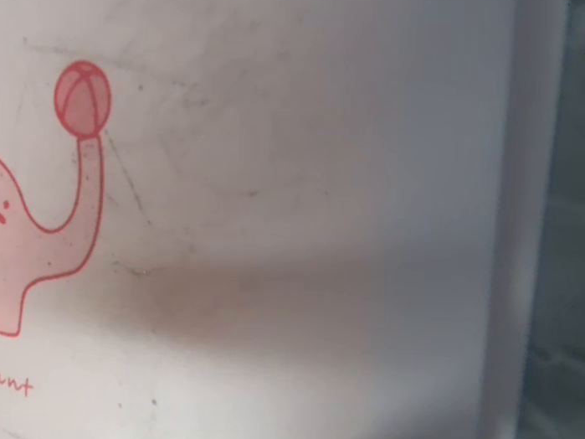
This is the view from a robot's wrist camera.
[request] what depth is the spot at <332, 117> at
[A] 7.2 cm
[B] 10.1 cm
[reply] [B]
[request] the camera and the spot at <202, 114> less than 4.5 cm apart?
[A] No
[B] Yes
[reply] [A]
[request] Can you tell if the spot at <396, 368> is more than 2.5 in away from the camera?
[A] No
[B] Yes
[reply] [B]
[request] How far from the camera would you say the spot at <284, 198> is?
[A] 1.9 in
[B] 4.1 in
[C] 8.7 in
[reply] [B]
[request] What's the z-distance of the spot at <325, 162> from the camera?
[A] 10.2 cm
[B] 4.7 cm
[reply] [A]
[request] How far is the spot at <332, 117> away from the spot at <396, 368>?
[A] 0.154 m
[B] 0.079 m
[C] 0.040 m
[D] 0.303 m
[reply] [C]
